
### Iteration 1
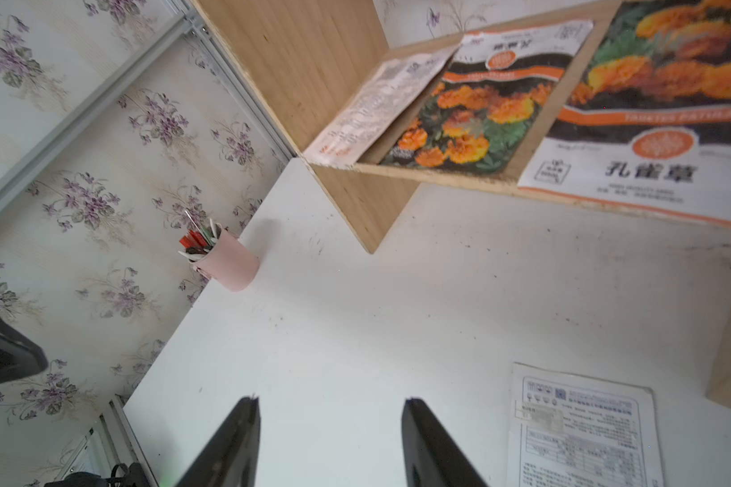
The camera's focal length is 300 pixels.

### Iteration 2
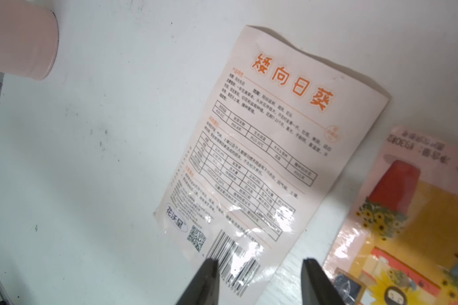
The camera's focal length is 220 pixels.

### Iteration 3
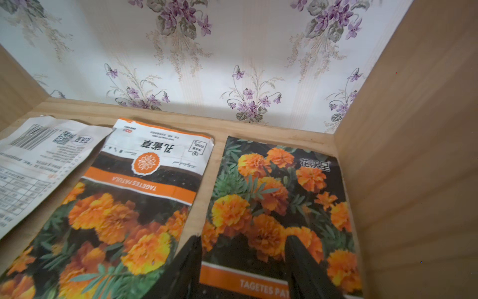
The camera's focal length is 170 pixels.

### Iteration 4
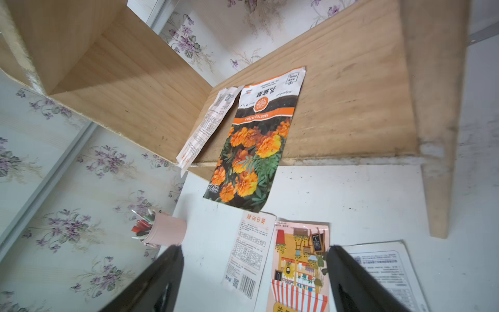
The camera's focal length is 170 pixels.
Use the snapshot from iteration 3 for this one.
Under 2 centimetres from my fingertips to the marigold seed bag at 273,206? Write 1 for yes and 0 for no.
0
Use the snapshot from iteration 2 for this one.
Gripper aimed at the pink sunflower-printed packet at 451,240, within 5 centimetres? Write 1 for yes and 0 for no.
0
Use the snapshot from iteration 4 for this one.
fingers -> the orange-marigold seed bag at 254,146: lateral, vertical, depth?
Right by 0.2 centimetres, up by 0.5 centimetres and forward by 12.5 centimetres
